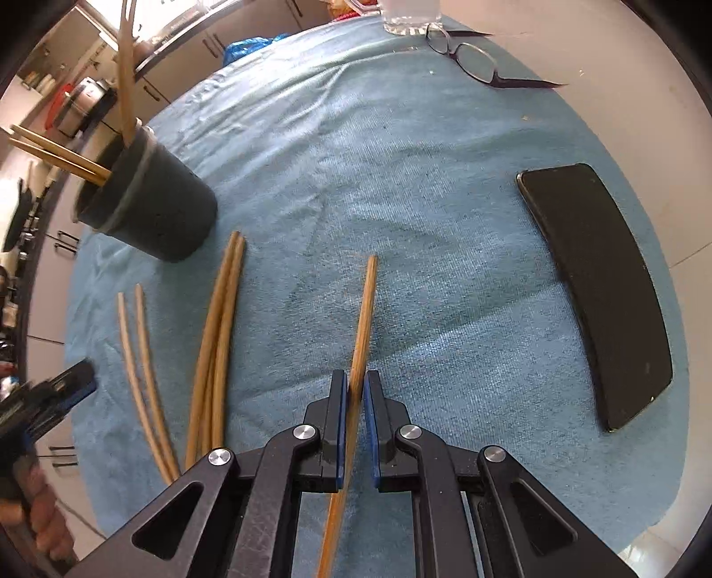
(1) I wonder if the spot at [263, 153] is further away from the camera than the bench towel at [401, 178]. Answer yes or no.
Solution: Yes
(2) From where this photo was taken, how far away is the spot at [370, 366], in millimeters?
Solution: Approximately 137 millimeters
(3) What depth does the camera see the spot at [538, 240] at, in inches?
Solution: Approximately 5 inches
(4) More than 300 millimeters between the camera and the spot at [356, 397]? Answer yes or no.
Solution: No
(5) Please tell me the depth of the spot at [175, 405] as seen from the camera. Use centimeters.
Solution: Approximately 16 centimeters
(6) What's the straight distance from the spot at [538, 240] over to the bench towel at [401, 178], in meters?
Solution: Approximately 0.09 meters
